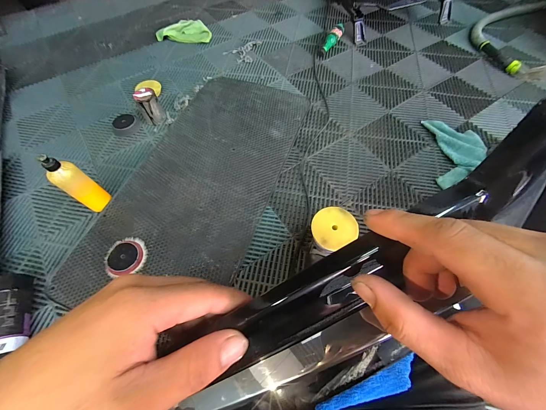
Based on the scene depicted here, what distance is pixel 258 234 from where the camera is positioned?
0.670 m

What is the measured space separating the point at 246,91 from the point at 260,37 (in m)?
0.418

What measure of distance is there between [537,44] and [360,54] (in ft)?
2.580

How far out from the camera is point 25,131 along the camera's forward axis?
0.887 meters

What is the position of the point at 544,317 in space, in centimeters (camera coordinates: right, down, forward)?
(10.0, 4.1, 8.8)

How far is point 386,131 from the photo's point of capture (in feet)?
2.767

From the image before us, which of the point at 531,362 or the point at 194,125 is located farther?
the point at 194,125

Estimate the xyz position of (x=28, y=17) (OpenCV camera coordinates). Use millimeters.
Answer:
(-1313, -1011, 1288)

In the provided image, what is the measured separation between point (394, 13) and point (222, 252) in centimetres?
140.7

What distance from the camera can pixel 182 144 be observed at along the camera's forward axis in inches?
32.24

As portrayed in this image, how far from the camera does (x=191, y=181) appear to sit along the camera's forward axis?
74.9cm

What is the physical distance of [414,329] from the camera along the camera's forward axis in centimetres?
12.2

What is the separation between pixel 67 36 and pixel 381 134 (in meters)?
1.583

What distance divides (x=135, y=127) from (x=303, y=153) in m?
0.619

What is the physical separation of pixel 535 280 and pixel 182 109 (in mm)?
1005

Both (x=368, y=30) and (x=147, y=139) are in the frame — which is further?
(x=368, y=30)

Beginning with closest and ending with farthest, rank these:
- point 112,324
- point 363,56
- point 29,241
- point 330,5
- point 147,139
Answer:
point 112,324
point 29,241
point 147,139
point 363,56
point 330,5

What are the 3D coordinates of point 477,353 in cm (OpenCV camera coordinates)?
(9.4, 6.8, 11.0)

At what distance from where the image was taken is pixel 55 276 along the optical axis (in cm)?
61.7

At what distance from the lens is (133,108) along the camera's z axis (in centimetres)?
95.9

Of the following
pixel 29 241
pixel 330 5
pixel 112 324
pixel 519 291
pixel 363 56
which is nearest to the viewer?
pixel 519 291

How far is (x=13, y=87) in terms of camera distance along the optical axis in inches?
38.92

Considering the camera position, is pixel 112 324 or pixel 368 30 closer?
pixel 112 324
